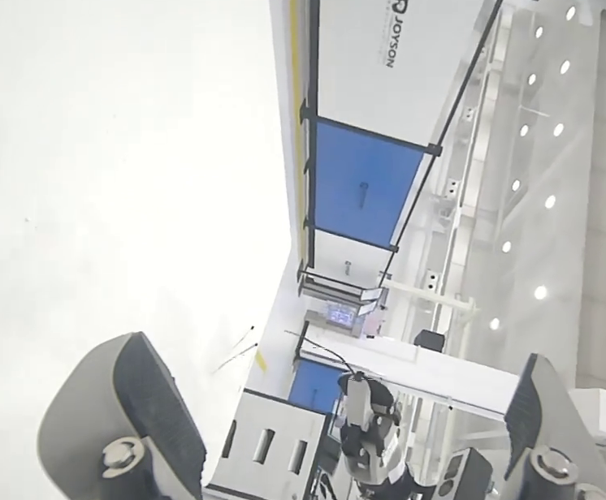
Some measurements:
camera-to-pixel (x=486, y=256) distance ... 533.0 centimeters
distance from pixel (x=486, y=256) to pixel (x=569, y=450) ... 591.7 centimeters
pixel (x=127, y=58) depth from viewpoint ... 29.2 centimeters
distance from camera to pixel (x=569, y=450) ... 7.3 centimeters
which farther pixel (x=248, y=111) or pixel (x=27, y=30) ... pixel (x=248, y=111)
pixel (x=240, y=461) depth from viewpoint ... 127.4 centimeters
